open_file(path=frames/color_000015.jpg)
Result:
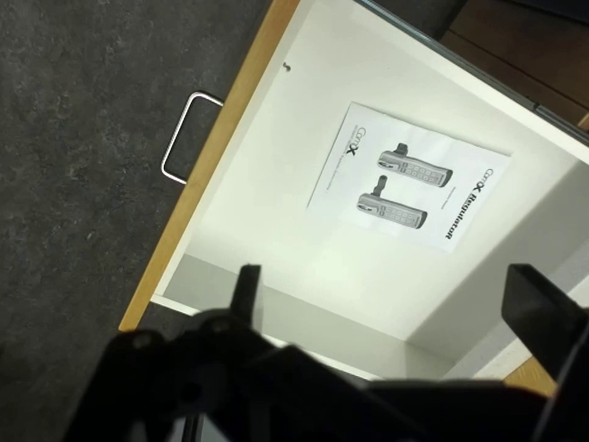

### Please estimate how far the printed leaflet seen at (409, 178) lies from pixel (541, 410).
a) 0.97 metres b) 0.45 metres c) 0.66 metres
b

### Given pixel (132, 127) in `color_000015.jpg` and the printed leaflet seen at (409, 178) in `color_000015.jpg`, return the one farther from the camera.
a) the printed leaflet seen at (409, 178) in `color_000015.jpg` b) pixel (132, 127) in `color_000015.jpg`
b

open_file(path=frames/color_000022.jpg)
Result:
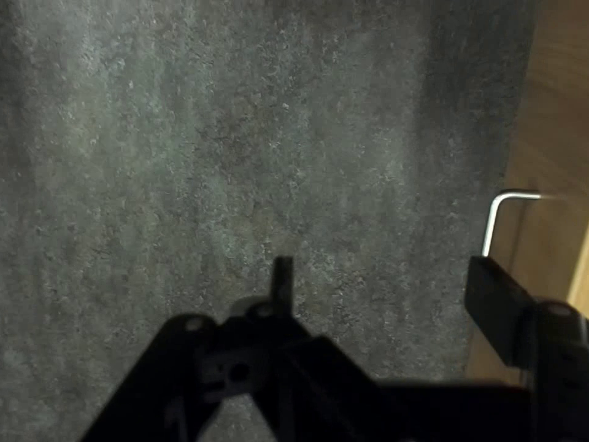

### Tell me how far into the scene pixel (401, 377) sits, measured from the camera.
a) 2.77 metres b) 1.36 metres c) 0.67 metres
b

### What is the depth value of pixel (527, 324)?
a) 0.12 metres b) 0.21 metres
a

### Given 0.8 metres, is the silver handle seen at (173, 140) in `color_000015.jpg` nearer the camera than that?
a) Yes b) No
b

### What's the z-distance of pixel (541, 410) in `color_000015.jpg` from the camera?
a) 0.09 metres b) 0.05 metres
a

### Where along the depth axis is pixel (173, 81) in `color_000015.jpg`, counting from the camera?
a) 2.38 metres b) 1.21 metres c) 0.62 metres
b

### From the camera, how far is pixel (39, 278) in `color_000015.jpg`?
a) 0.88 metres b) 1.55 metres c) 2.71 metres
b

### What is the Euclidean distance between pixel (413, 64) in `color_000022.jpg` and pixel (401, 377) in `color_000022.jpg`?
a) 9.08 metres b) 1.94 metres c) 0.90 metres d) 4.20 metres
c

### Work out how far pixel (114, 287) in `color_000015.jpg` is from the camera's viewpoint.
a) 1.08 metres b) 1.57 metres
b

